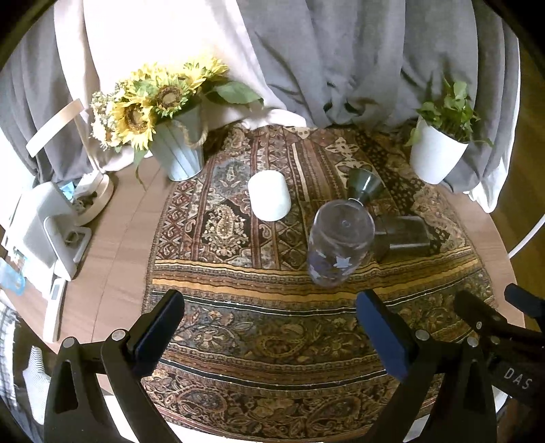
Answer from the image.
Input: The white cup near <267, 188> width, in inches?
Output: 2.5
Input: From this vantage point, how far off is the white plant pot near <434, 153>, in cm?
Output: 34.3
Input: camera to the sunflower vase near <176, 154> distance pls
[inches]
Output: 15.1
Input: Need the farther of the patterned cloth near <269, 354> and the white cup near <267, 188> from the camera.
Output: white cup
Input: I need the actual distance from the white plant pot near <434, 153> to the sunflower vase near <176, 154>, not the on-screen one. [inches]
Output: 22.4
